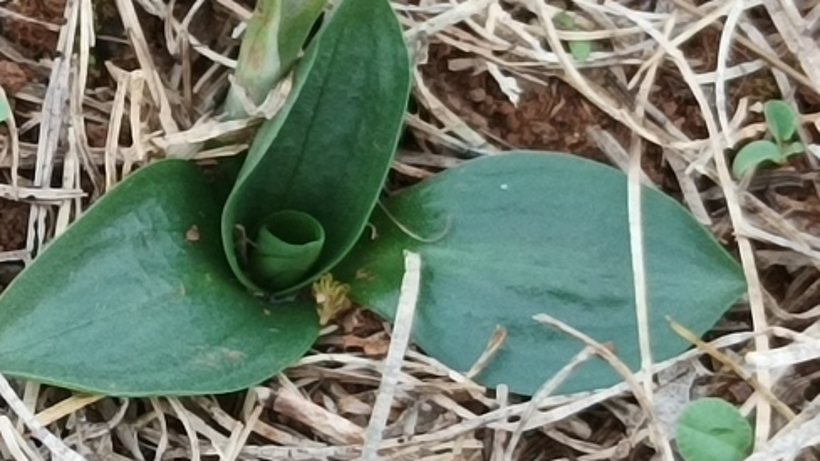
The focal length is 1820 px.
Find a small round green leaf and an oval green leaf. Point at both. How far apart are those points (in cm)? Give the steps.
Small round green leaf: at (713, 436), depth ≈ 12.6 cm
Oval green leaf: at (539, 269), depth ≈ 13.0 cm
Gap across the image ≈ 1.6 cm
Depth gap = 13.0 - 12.6 = 0.4 cm
Total distance = √(gap across the image² + depth gap²) = √(1.6² + 0.4²) = 1.6 cm
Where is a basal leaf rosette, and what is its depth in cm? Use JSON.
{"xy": [210, 258], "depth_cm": 13.1}
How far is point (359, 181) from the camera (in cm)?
13.2
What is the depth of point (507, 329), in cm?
12.9
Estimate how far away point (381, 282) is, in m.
0.131
